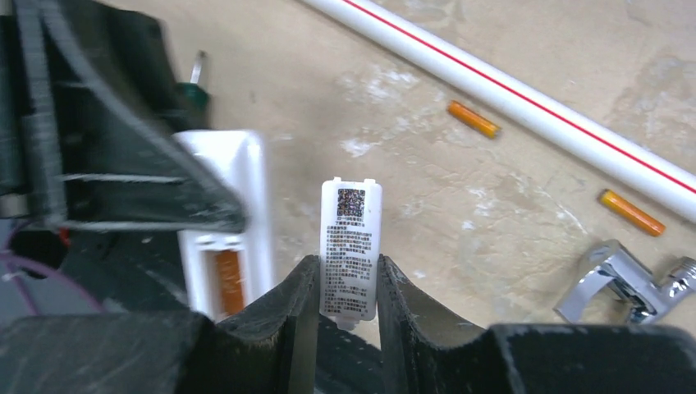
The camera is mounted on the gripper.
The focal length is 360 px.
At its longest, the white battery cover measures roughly 61 mm.
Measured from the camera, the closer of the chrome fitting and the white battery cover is the white battery cover.
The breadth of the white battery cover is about 23 mm.
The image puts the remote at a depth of 174 mm.
